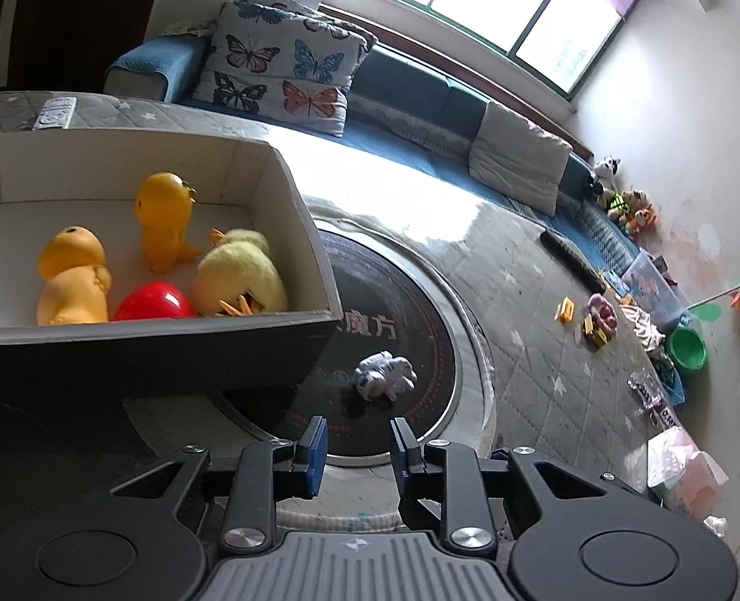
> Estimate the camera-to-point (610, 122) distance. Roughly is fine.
2193 mm from the camera.
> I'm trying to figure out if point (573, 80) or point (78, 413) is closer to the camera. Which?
Point (78, 413) is closest.
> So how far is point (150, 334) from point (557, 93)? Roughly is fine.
About 3281 mm.
